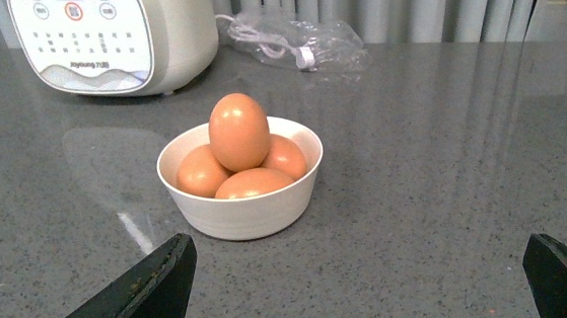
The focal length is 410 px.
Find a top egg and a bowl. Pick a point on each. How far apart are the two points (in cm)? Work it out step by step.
Top egg: pixel (239, 130), depth ≈ 26.8 cm
Bowl: pixel (251, 218), depth ≈ 25.5 cm
Difference in the image plane ≈ 5.7 cm
Depth difference = 26.8 − 25.5 = 1.3 cm
Distance = √(difference in the image plane² + depth difference²) = √(5.7² + 1.3²) = 5.8 cm
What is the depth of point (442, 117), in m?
0.44
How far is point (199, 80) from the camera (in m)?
0.55
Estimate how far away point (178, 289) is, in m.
0.09
